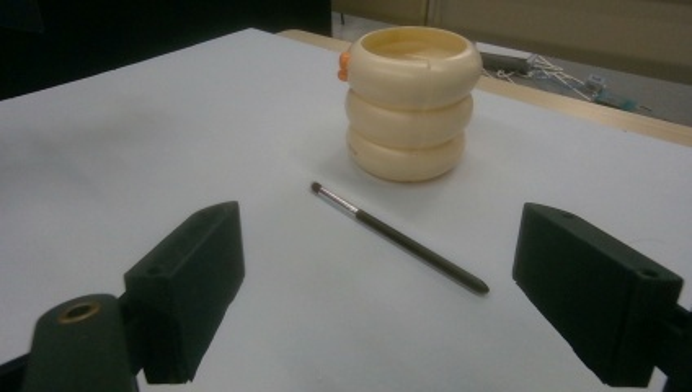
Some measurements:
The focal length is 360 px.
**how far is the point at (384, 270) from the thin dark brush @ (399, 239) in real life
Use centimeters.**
Close to 2.5 cm.

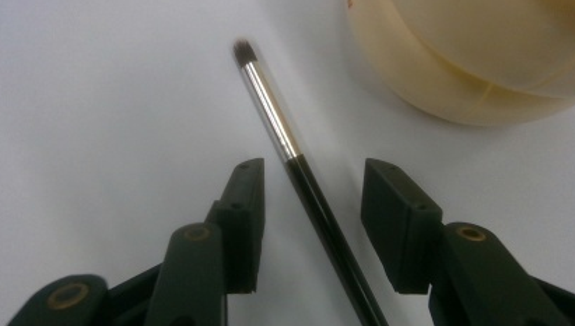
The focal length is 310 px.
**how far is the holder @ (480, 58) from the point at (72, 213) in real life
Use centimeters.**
Close to 15.1 cm.

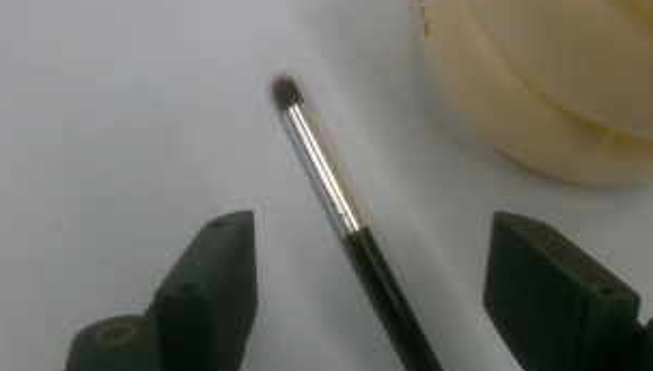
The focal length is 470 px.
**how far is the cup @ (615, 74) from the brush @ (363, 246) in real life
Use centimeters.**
Close to 7.4 cm.

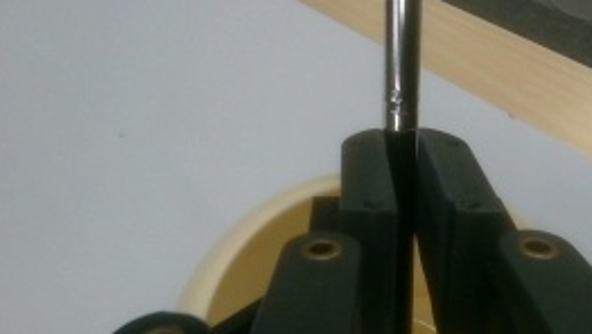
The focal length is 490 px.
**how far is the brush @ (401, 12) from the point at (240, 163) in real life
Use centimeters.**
Close to 19.8 cm.

